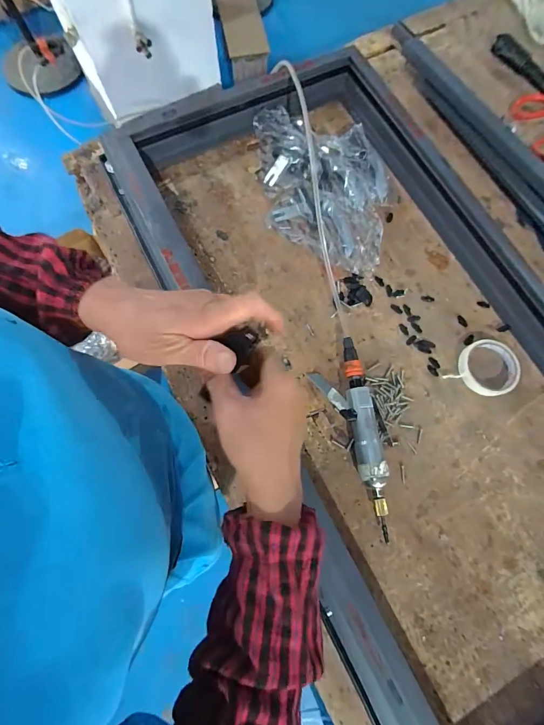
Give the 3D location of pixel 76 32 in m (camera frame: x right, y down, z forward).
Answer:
(-0.698, -1.177, 1.209)

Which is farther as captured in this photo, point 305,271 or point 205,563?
point 305,271

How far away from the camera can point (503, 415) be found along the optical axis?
0.53 m

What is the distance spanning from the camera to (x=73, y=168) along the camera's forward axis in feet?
2.20

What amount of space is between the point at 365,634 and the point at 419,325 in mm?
450

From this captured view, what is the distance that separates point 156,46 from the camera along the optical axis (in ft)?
4.43

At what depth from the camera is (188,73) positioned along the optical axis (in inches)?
55.09

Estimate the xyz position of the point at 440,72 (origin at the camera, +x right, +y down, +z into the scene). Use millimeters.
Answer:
(324, -558, 652)

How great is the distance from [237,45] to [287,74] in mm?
1277

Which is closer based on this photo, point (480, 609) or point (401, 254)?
point (480, 609)

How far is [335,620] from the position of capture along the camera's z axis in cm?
43.8

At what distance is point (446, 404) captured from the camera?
1.775 ft

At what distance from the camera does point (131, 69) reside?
4.420 ft

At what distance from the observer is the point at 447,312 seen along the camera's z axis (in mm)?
580

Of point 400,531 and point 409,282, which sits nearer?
point 400,531

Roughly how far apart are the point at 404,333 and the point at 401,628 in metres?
0.43

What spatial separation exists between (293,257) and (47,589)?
559 millimetres

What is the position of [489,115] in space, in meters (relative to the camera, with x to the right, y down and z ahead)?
(0.397, -0.452, 0.619)

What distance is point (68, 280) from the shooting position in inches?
10.87

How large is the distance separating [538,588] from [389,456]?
0.26m

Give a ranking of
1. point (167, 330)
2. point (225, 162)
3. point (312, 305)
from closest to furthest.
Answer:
point (167, 330) < point (312, 305) < point (225, 162)

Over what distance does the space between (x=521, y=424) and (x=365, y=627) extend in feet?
1.23

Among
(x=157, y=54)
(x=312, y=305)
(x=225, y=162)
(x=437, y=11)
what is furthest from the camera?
(x=157, y=54)
